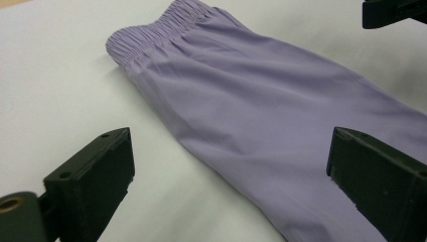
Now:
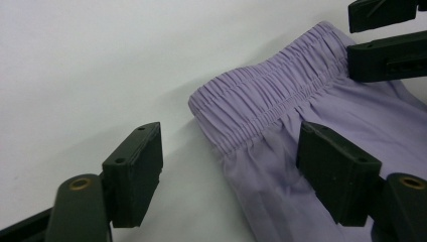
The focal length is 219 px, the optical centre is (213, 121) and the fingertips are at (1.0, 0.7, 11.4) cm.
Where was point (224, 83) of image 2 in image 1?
[121, 33]
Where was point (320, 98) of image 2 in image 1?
[188, 32]
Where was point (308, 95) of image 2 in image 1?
[180, 32]
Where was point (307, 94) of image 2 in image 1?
[180, 31]
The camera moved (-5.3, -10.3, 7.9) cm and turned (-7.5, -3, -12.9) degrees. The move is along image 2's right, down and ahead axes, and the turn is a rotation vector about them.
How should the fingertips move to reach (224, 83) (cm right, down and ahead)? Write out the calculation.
Same point in image 1: (121, 33)
Lens distortion: small
With the camera's turn undone = (121, 33) rotated by (7.5, 3, 12.9) degrees = (154, -19)
Disparity in y = -19 - 83 = -102 px
Pixels from centre = -19 - 121 = -140 px
Depth = (focal length · move down - pixels from centre · move ahead) / disparity = (219 · (-10.3) - (-140) · 7.9) / (-102) = (-2255.7 - (-1106)) / (-102) = -1149.7 / (-102) = 11.3 cm
Right of the camera = (x - centre x) · depth / focal length = (224 - 213) · 11.3 / 219 = 0.6 cm
Down from the camera = (y - centre y) · depth / focal length = (83 - 121) · 11.3 / 219 = -2.0 cm
Offset = (right, down, depth) - fingertips = (0.6, -2.0, 11.3) - (1.0, 0.7, 11.4) = (-0.4, -2.7, -0.1) cm
Between the fingers? no
